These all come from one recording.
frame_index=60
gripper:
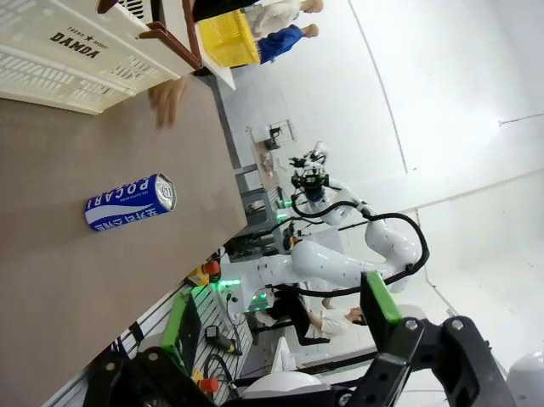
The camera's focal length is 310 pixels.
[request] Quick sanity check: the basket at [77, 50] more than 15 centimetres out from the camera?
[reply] yes
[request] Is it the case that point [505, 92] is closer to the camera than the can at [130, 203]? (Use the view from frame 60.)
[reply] no
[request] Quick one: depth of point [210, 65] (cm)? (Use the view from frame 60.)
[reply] Looks like 125.2 centimetres.
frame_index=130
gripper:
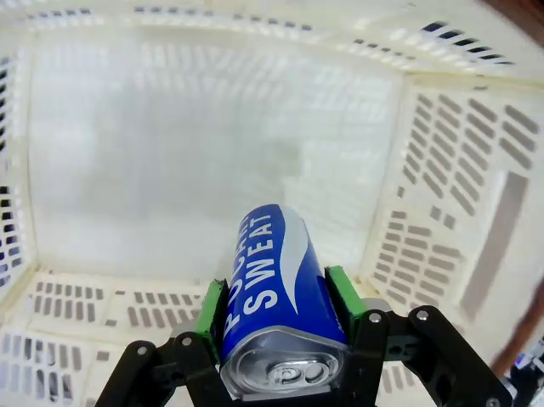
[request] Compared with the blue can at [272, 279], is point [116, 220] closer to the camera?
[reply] no
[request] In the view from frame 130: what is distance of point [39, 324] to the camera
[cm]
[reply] Point [39, 324] sits about 19.2 centimetres away.
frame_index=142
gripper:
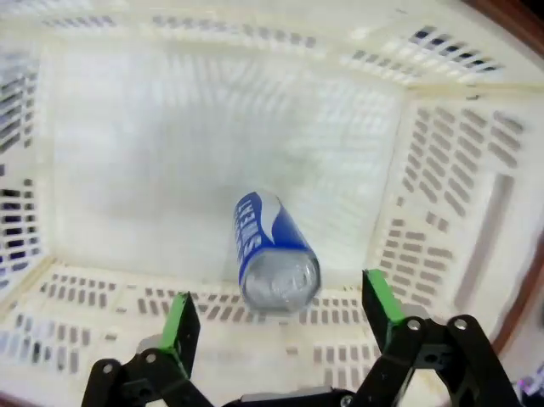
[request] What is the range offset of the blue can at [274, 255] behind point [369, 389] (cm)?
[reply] About 10.7 centimetres further away.
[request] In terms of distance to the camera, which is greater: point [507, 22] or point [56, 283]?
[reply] Point [56, 283] is deeper.
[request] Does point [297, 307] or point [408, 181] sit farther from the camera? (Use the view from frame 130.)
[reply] Point [408, 181] is deeper.
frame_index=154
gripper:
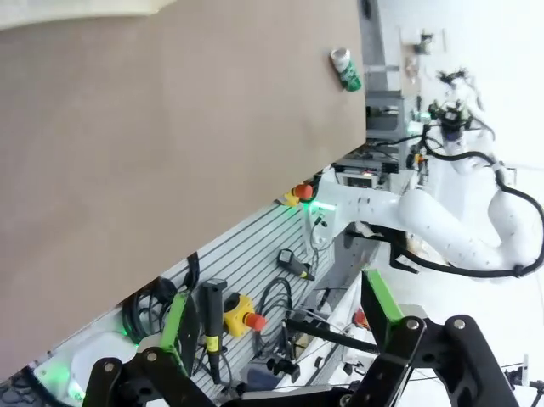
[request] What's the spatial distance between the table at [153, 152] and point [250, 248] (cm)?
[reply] That's roughly 45.2 centimetres.
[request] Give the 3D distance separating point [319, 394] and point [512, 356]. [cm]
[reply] Just about 351.1 centimetres.
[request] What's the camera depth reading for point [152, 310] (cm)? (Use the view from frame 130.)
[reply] Its depth is about 24.6 centimetres.
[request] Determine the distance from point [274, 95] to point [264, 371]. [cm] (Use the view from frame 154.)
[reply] Just about 79.1 centimetres.
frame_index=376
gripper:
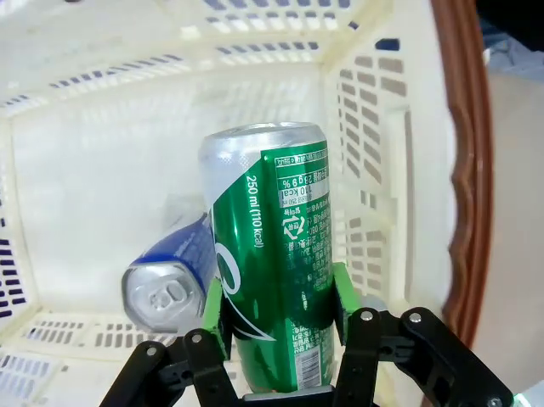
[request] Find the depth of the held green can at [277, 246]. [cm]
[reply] Approximately 11.0 centimetres.
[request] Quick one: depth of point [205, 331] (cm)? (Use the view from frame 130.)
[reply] Somewhere near 10.1 centimetres.
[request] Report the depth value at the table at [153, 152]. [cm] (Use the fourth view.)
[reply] 37.1 centimetres or so.
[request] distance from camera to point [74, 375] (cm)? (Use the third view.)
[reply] It's 16.0 centimetres away.
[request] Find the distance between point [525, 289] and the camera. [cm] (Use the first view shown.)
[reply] Close to 307.3 centimetres.
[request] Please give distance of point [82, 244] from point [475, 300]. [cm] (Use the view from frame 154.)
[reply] Close to 370.0 centimetres.
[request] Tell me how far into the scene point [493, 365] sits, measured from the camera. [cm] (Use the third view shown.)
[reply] The camera is 7.0 centimetres from point [493, 365].
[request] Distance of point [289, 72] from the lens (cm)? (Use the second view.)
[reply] The depth is 24.4 centimetres.
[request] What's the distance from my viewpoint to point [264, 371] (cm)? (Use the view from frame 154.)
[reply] Estimated at 87.2 centimetres.
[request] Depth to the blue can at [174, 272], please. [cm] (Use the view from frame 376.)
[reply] About 16.7 centimetres from the camera.
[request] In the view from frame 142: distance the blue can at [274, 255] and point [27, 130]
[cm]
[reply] About 24.2 centimetres, straight-line.
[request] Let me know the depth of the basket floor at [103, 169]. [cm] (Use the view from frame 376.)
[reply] About 27.3 centimetres.
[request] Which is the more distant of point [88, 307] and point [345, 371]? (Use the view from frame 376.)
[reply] point [88, 307]
